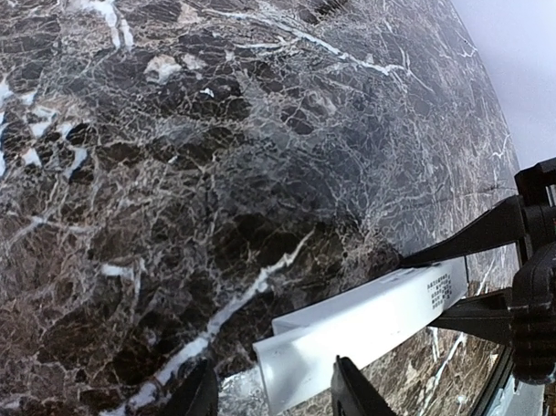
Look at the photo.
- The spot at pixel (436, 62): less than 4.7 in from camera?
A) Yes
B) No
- B
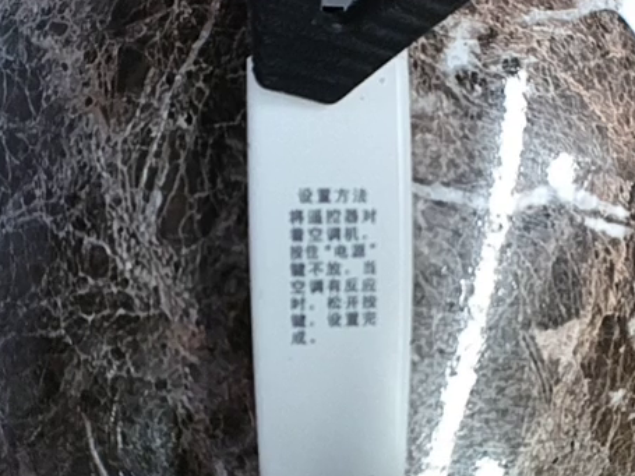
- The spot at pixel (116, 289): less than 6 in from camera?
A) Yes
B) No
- A
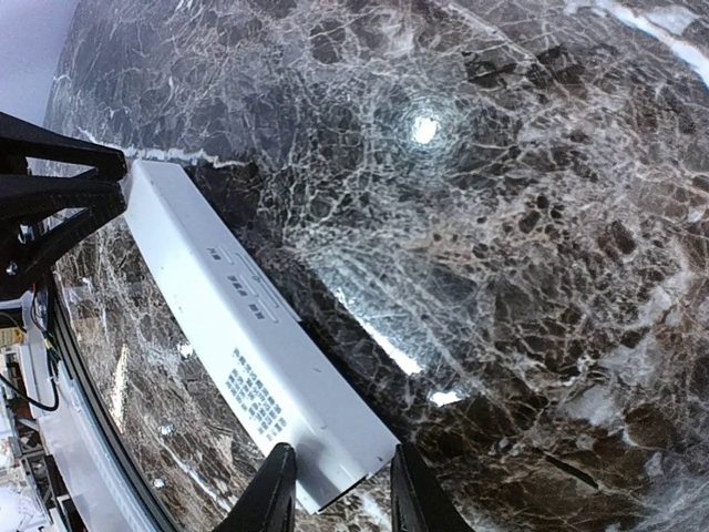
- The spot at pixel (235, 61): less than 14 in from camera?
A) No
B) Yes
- B
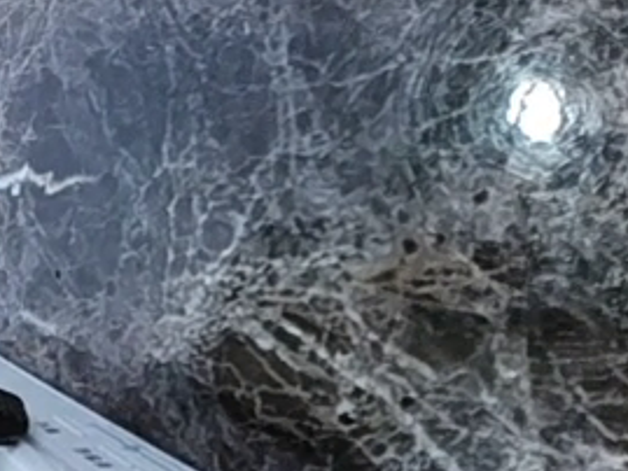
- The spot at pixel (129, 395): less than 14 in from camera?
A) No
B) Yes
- B
